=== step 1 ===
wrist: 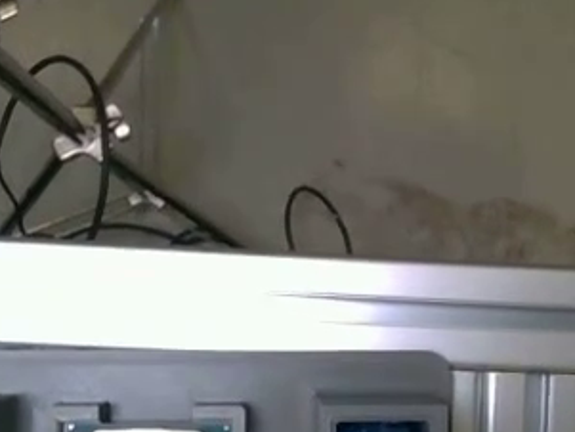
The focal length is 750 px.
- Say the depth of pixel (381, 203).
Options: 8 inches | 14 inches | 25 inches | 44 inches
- 44 inches
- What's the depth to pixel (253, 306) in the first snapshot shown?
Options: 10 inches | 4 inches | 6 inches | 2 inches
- 10 inches
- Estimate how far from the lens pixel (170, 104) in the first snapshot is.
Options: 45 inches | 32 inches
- 45 inches
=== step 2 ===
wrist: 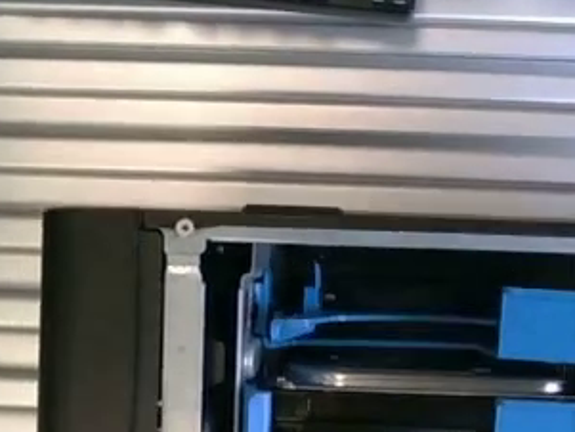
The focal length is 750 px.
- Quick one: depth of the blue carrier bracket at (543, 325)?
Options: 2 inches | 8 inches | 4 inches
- 8 inches
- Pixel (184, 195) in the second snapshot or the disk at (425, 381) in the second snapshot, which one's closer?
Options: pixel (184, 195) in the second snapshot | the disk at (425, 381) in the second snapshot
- the disk at (425, 381) in the second snapshot
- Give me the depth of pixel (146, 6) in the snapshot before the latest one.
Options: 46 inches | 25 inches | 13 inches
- 46 inches
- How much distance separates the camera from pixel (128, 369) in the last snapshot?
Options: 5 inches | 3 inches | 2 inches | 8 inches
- 8 inches
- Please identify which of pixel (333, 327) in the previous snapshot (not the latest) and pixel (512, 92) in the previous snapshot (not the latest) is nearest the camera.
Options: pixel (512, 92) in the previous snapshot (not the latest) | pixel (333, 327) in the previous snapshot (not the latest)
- pixel (333, 327) in the previous snapshot (not the latest)
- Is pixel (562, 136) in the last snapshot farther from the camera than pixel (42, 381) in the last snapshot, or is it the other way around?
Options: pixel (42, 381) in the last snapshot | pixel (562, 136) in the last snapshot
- pixel (562, 136) in the last snapshot
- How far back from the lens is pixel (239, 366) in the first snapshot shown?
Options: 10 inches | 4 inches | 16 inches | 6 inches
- 10 inches
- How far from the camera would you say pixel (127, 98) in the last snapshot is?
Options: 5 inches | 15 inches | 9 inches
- 15 inches
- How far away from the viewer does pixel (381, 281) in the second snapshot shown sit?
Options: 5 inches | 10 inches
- 10 inches
